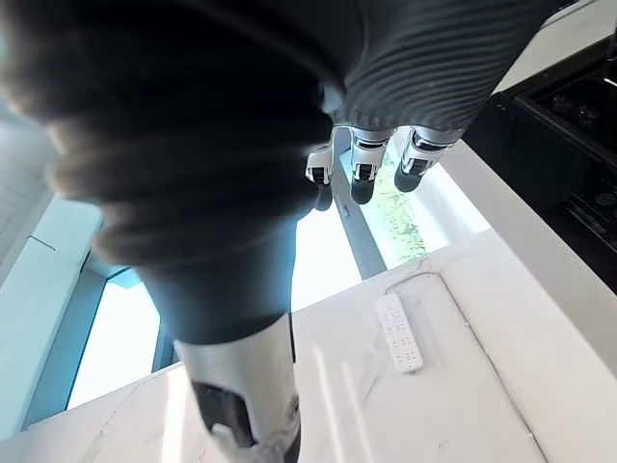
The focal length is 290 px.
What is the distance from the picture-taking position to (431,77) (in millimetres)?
76

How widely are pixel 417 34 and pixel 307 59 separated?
28 millimetres

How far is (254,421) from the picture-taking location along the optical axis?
6.8 centimetres

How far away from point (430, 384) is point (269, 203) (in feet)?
2.389

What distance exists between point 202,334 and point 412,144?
0.125m

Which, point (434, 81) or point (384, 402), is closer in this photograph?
point (434, 81)

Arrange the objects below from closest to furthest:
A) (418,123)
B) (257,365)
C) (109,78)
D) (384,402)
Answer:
(109,78) < (257,365) < (418,123) < (384,402)

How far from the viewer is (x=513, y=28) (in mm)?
61

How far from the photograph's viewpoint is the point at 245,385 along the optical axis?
0.218 feet

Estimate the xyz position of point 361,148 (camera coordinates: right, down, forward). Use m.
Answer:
(0.032, -0.050, 0.152)

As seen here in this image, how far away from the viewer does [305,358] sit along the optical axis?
0.794m

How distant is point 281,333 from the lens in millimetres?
68

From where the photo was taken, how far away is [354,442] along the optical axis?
0.637 metres

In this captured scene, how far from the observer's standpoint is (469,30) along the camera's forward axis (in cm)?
6.1

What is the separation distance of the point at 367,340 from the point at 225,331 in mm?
748

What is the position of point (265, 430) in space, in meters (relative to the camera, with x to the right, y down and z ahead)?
(-0.008, 0.044, 0.069)

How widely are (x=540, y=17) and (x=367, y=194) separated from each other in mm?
127

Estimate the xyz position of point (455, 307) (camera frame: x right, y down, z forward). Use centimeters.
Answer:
(36.4, 15.1, 68.3)

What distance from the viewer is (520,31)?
6.2 cm

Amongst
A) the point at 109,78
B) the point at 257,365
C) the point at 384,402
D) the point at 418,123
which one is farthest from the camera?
the point at 384,402

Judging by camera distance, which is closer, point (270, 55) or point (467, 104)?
point (270, 55)

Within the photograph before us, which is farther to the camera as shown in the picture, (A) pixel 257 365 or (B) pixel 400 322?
(B) pixel 400 322

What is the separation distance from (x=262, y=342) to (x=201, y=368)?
0.048ft
